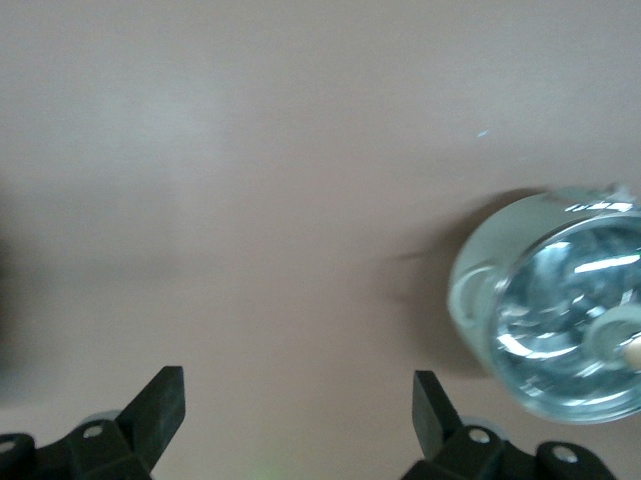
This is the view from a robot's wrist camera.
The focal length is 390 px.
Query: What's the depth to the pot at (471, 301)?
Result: about 16.9 in
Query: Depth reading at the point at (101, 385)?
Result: about 22.8 in
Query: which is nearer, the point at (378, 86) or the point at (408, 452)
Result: the point at (378, 86)
